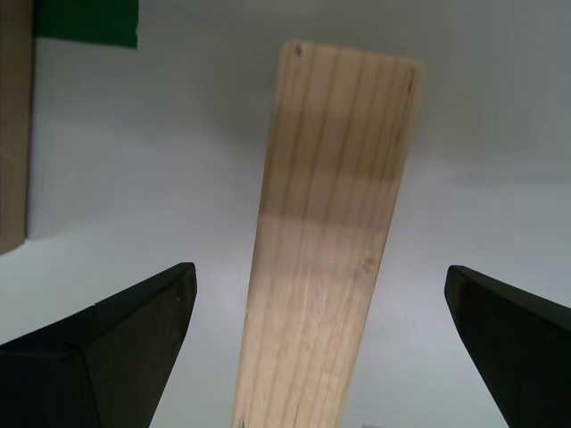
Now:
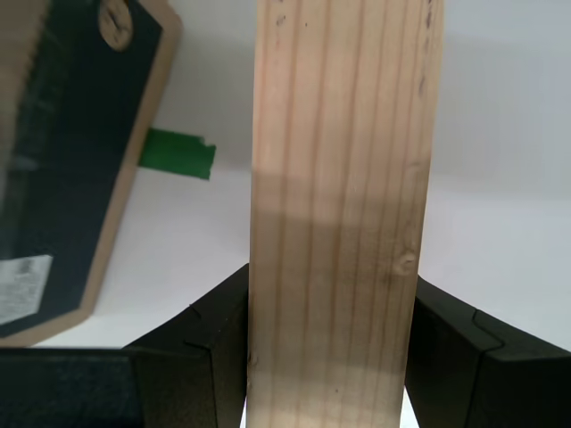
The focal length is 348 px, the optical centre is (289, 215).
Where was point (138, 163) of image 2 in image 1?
[34, 32]
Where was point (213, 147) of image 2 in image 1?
[132, 2]
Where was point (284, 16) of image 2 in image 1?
moved
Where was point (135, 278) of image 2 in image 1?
[65, 194]
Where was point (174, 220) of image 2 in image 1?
[98, 115]
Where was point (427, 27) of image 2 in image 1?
moved
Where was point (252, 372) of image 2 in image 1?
moved
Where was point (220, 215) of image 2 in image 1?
[156, 104]
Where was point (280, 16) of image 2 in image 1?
moved
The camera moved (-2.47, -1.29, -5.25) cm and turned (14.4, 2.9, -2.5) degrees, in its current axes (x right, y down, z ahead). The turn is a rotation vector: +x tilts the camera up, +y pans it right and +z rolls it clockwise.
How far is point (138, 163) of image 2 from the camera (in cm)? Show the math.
Same point in image 1: (34, 32)
Lens distortion: small
Without the rotation = (34, 32) rotated by (-14.4, -2.9, 2.5) degrees = (38, 118)
Shift in x = 38 - 138 = -100 px
Pixels from centre = 38 - 289 = -251 px
Depth = (focal length · move right - pixels from centre · move ahead) / shift = (348 · (-2.47) - (-251) · (-5.25)) / (-100) = (-859.56 - 1317.75) / (-100) = -2177.31 / (-100) = 21.8 cm
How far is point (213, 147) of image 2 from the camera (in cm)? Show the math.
Same point in image 1: (132, 2)
Lens distortion: small
Without the rotation = (132, 2) rotated by (-14.4, -2.9, 2.5) degrees = (136, 99)
Shift in x = 136 - 213 = -77 px
Pixels from centre = 136 - 289 = -153 px
Depth = (focal length · move right - pixels from centre · move ahead) / shift = (348 · (-2.47) - (-153) · (-5.25)) / (-77) = (-859.56 - 803.25) / (-77) = -1662.81 / (-77) = 21.6 cm
